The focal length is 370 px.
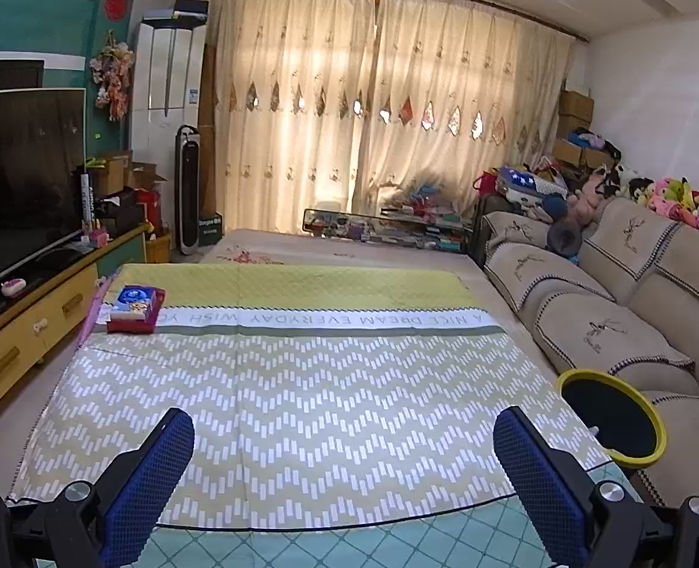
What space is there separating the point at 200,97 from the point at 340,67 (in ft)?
3.61

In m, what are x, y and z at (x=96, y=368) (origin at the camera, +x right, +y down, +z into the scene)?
(-0.291, 0.092, 0.346)

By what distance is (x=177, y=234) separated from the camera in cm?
242.2

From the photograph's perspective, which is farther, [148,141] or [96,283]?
[148,141]

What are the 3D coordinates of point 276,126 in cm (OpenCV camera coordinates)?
(-56.6, -125.5, 272.5)

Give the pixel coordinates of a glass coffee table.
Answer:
(385, 225)

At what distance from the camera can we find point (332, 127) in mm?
2795

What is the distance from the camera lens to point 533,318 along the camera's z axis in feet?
5.28

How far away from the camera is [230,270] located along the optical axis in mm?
588

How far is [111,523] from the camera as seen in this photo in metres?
0.05

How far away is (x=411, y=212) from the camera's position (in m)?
2.86

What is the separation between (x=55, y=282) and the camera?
1.26m

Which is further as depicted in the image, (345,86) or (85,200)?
(345,86)

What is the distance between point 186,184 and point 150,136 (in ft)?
1.54

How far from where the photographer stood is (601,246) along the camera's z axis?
188.7 centimetres

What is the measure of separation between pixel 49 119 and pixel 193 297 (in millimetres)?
1676

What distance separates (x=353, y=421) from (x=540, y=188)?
8.046ft

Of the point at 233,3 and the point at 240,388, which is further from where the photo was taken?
the point at 233,3
